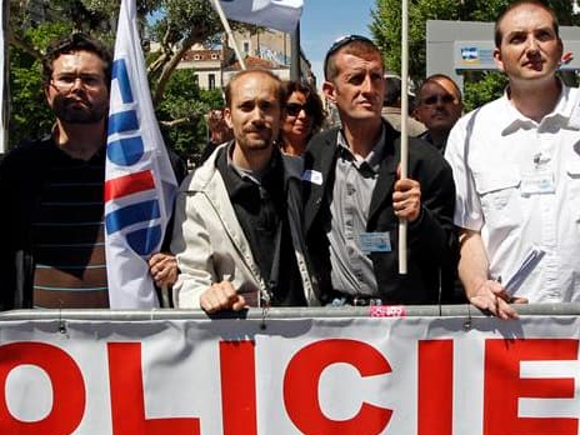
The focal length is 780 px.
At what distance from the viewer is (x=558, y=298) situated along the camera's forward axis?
9.13ft

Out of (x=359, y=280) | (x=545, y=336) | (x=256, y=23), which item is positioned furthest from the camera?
(x=256, y=23)

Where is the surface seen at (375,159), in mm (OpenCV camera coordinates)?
(325, -221, 2945)

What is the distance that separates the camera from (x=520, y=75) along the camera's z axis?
2792 mm

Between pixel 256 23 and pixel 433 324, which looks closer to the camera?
pixel 433 324

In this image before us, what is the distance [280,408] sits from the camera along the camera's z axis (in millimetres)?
2406

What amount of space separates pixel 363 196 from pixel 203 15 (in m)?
20.2

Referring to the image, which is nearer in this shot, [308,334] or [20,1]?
[308,334]

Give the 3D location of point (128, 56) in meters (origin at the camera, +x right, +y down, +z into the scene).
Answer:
(-0.58, -0.58, 2.86)

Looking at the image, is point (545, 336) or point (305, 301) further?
point (305, 301)

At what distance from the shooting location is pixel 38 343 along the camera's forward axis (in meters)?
2.45

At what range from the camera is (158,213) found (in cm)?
289

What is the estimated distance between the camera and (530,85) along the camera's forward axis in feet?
9.22

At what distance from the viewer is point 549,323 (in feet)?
7.72

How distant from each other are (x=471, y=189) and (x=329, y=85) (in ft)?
2.37

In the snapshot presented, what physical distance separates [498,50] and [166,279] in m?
1.50

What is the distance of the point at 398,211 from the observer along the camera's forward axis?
266cm

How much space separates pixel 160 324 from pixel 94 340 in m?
0.21

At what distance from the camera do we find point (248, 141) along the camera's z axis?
2900mm

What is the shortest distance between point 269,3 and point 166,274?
5.99 ft

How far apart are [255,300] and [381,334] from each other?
589 millimetres

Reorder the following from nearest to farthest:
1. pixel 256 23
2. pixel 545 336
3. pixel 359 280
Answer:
1. pixel 545 336
2. pixel 359 280
3. pixel 256 23

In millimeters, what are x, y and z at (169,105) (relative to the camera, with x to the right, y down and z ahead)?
(-6035, -5615, 39530)
